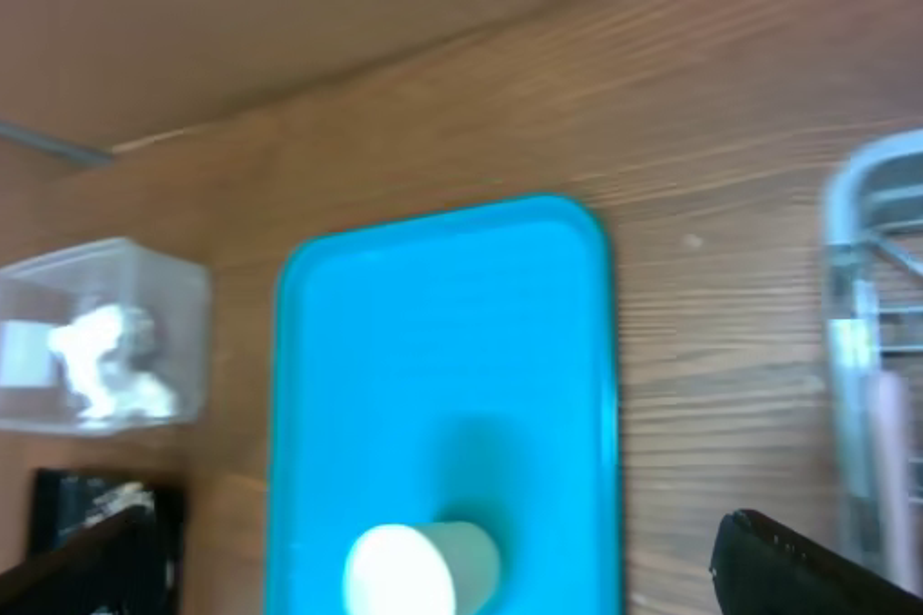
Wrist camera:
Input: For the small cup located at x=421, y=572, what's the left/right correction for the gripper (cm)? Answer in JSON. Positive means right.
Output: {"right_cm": -1.1}
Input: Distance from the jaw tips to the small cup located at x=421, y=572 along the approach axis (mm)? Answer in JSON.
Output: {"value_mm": 173}
